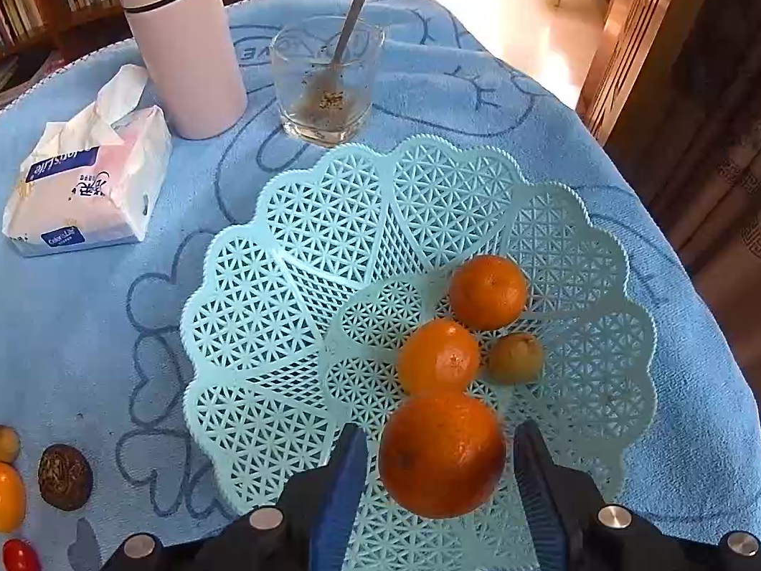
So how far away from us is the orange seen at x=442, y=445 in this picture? 0.104 metres
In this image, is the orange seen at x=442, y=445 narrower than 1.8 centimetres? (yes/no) no
